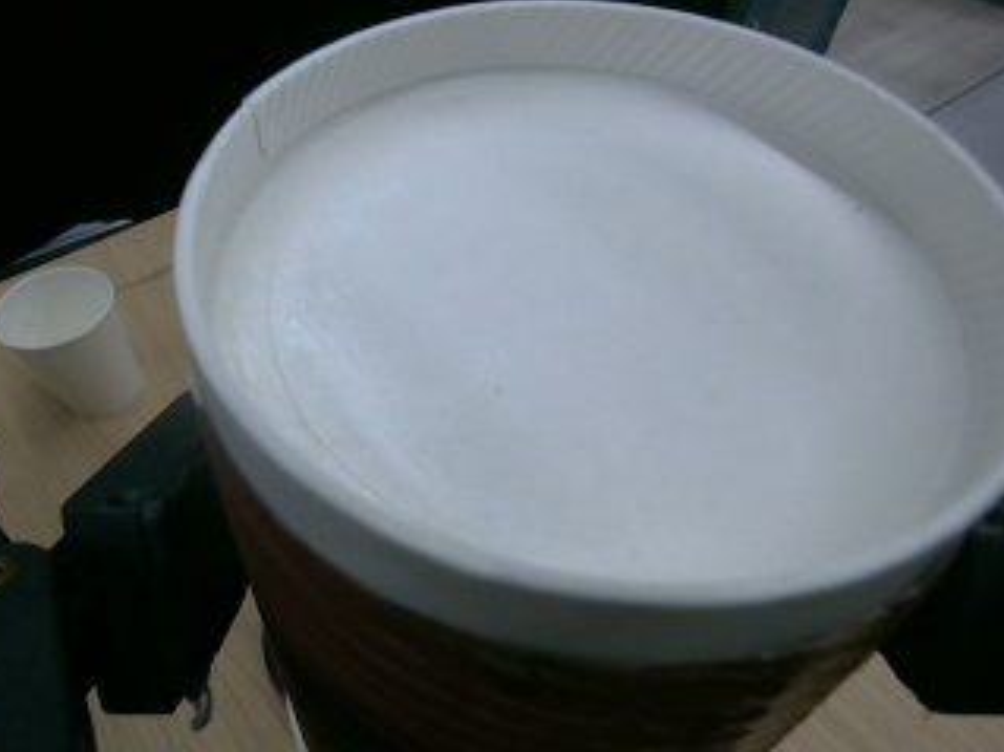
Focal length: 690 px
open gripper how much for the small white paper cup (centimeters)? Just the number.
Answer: 7.3
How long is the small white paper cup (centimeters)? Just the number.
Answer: 10.3
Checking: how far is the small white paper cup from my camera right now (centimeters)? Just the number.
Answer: 43.1
